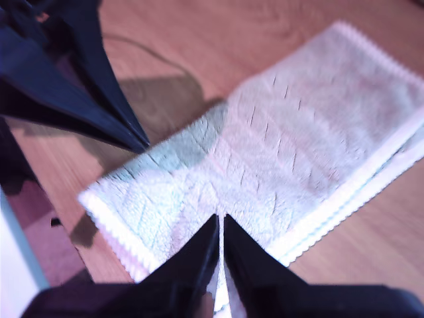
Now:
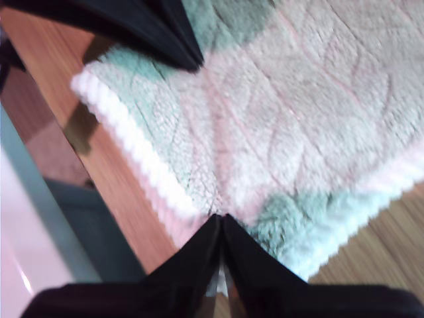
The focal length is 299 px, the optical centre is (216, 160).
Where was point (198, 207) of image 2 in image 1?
hidden
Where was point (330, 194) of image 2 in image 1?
hidden
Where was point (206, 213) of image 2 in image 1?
hidden
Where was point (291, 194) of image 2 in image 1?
hidden
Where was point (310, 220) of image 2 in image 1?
hidden
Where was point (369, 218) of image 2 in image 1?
hidden
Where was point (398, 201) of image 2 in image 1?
hidden
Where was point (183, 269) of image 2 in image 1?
on the gripper
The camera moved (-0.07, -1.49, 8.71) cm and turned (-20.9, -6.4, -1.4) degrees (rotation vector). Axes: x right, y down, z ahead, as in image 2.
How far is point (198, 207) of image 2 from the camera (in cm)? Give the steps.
In image 1: hidden, so can't triangulate
Estimated depth ≈ 13.2 cm
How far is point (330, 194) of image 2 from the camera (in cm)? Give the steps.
In image 1: hidden, so can't triangulate
Estimated depth ≈ 12.2 cm
